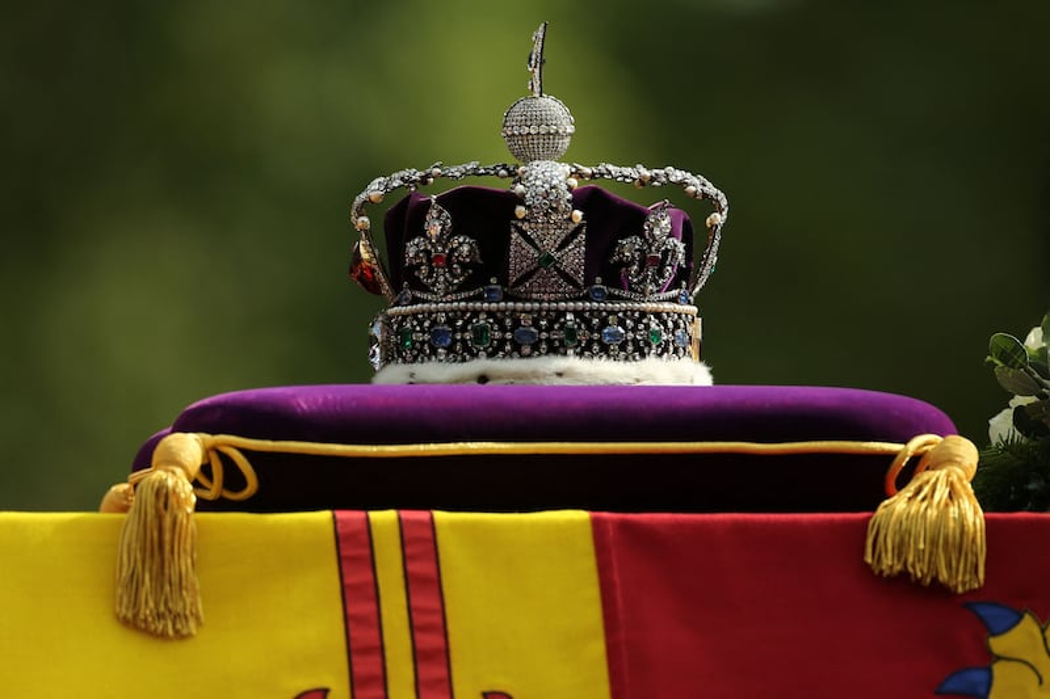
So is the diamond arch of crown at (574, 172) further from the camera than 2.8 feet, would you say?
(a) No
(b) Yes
b
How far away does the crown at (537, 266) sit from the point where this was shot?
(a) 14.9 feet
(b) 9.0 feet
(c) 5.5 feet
c
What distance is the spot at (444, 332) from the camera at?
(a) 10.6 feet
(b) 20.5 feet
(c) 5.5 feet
c
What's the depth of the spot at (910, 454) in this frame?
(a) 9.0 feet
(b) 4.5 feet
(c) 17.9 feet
b
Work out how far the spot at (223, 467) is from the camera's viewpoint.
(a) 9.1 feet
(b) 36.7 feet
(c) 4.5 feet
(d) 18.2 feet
c
